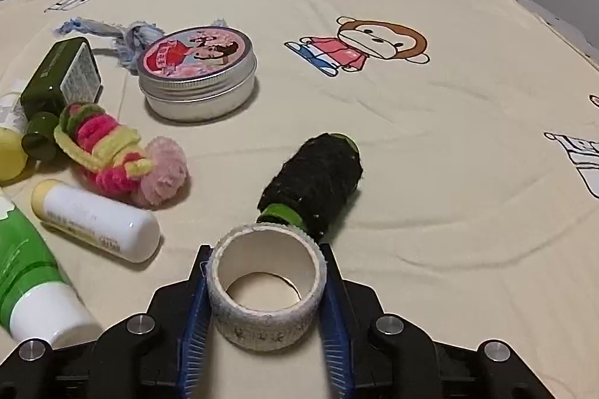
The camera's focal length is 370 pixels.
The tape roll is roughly 1.2 in across.
